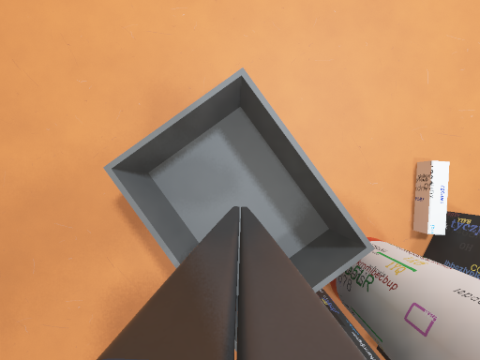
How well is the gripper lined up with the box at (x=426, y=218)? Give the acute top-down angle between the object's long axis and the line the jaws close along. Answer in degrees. 88
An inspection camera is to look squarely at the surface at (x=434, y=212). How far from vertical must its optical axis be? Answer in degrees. 2
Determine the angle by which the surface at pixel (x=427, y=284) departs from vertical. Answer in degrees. 0
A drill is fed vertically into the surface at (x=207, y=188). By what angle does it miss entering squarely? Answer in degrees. 0
